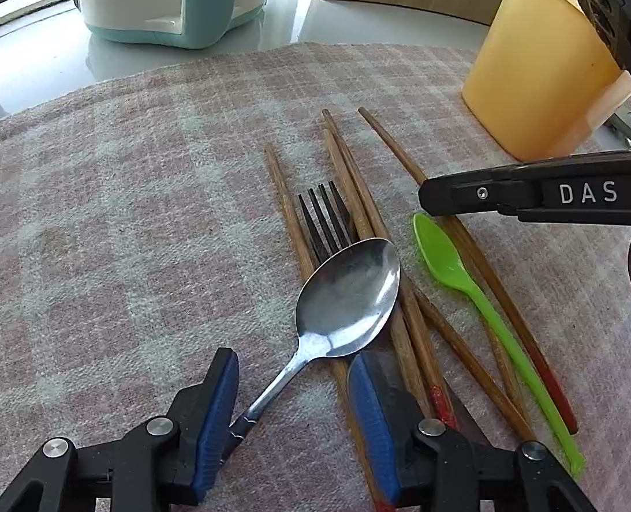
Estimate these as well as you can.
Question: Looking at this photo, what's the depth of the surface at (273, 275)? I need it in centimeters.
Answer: approximately 14.8 centimeters

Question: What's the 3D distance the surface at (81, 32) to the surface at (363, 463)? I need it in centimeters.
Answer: approximately 37.8 centimeters

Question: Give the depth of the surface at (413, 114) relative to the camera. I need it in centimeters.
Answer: approximately 22.9 centimeters

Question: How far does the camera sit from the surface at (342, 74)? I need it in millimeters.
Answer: approximately 234 millimeters

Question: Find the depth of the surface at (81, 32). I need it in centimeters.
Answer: approximately 22.1 centimeters

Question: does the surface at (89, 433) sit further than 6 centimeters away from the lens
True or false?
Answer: true

